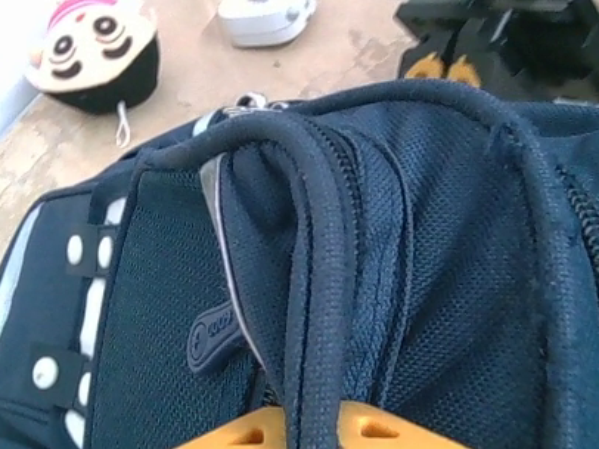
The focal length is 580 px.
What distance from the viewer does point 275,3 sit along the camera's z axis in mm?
596

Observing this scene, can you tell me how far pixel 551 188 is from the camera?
0.102m

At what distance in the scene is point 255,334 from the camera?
0.099 m

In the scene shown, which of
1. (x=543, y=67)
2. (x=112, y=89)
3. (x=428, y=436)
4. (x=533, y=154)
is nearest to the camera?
(x=428, y=436)

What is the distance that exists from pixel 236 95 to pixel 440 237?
0.486 m

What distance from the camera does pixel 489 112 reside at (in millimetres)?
115

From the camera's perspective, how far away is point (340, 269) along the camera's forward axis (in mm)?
82

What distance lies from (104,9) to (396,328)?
529 mm

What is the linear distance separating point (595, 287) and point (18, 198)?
52.5 cm

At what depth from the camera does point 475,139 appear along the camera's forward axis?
116mm

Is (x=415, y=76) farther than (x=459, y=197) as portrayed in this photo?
Yes

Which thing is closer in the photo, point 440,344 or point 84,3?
point 440,344

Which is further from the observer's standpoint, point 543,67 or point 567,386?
point 543,67

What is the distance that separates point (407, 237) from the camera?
11.0 centimetres

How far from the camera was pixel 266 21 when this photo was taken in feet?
1.922

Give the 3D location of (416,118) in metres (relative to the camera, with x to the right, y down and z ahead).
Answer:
(0.026, -0.023, 0.126)

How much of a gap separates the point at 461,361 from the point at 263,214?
0.045 metres

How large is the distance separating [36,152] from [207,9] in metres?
0.268

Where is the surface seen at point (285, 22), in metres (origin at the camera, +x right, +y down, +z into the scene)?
(-0.014, -0.205, 0.588)

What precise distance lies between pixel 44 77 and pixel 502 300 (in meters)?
0.529

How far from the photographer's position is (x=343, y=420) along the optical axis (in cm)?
8.3

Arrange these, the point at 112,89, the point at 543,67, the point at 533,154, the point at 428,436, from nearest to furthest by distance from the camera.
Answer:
the point at 428,436 → the point at 533,154 → the point at 543,67 → the point at 112,89

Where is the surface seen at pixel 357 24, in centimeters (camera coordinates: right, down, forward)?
(6.2, -21.3, 61.5)
